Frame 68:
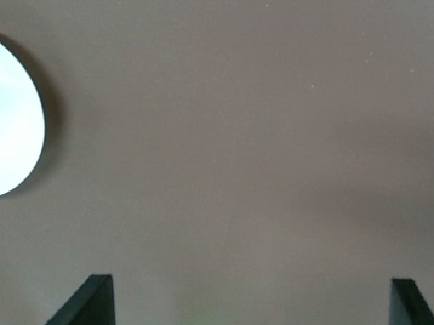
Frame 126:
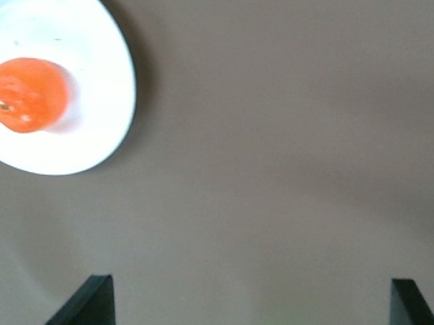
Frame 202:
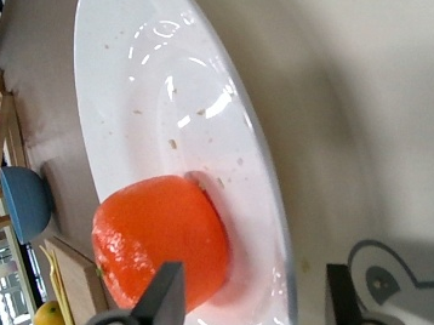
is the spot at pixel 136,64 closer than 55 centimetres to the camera yep
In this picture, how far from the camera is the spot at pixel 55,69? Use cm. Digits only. 55.2
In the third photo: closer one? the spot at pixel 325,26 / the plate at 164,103 spot at pixel 325,26
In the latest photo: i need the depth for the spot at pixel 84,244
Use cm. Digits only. 67.5
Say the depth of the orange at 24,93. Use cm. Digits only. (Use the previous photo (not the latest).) 46.9
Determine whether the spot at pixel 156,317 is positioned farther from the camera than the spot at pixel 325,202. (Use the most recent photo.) nope
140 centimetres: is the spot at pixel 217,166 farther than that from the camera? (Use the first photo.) nope
